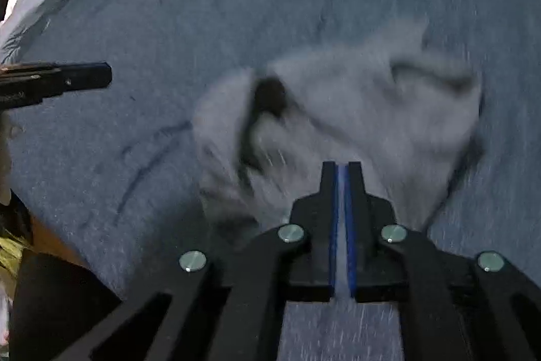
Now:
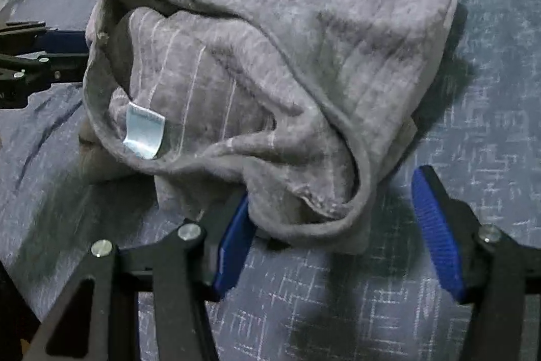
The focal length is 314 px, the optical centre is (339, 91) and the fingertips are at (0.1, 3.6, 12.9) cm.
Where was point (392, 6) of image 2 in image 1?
[442, 122]
